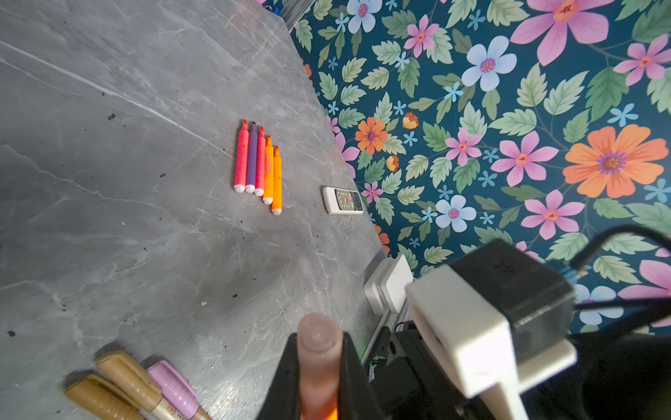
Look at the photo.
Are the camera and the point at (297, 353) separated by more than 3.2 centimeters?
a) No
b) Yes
b
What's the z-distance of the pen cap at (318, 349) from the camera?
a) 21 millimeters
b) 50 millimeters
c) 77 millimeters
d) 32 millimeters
c
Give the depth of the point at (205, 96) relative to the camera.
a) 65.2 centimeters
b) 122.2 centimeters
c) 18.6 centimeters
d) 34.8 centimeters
d
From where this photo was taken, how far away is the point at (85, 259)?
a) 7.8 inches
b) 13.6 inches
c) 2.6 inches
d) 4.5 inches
a
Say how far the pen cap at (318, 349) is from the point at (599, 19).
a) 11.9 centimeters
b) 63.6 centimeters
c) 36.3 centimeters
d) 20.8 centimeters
b
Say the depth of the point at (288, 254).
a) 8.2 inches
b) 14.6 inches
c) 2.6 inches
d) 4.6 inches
b
